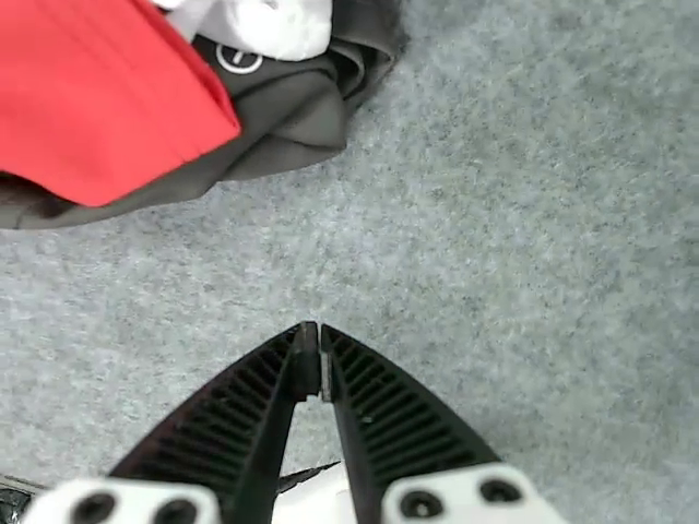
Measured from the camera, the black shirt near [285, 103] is 14.3 cm away.
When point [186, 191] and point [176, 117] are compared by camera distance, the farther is point [186, 191].
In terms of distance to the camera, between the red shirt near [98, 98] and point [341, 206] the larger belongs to point [341, 206].
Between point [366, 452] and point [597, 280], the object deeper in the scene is point [597, 280].
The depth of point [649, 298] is 22.3 cm.
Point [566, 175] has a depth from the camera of 19.7 cm.
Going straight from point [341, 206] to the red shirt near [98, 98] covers 10.4 cm.
